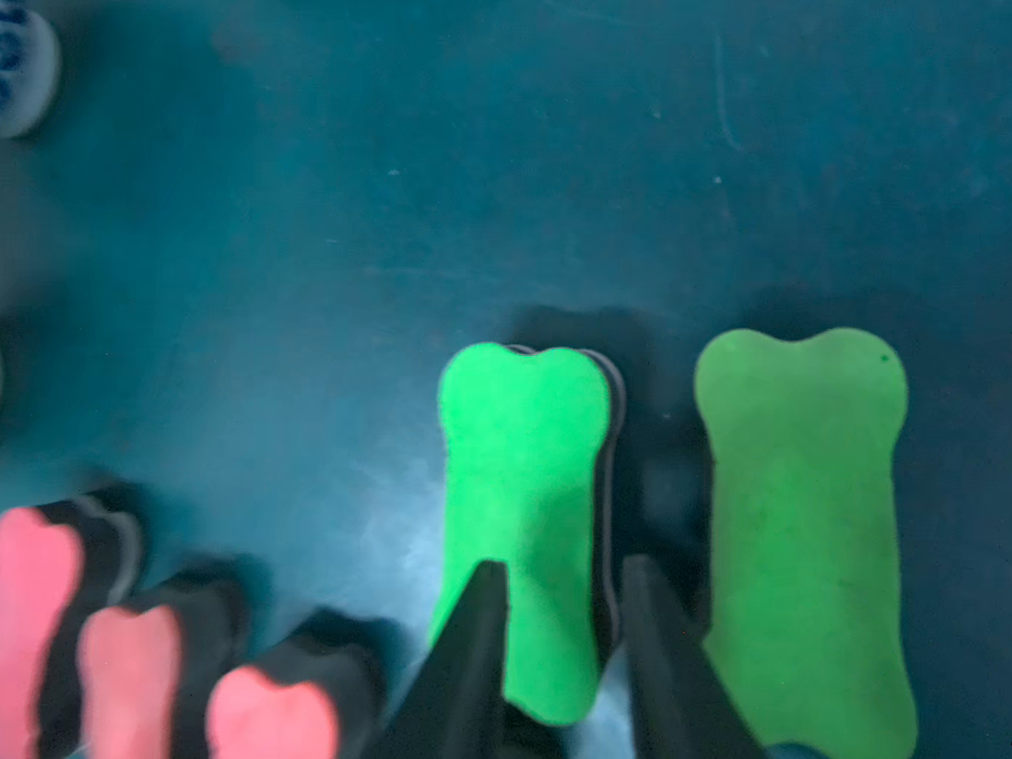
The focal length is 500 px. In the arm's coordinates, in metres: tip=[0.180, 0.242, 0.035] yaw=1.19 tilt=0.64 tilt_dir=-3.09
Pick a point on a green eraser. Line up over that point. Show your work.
Green eraser: at (518, 463)
Where the gripper would land: (570, 602)
Gap right in the picture ≈ -0.010 m
Gap up in the picture ≈ 0.024 m
Picture right, in the arm's axes = (cos(yaw), sin(yaw)) = (cos(1.19), sin(1.19)) = (0.372, 0.928)
Picture up, in the arm's axes = (-sin(yaw), cos(yaw)) = (-0.928, 0.372)
Move = gap right × picture right + gap up × picture up = -0.010 × (0.372, 0.928) + 0.024 × (-0.928, 0.372) = (-0.026, 0.000) m
New position = tip + move = (0.180, 0.242) + (-0.026, 0.000) = (0.154, 0.242) m
Length of the move = √((-0.026)² + 0.000²) = 0.026 m
Lined up before moving (within 0.02 m)? 0.026 ≥ 0.02, so no
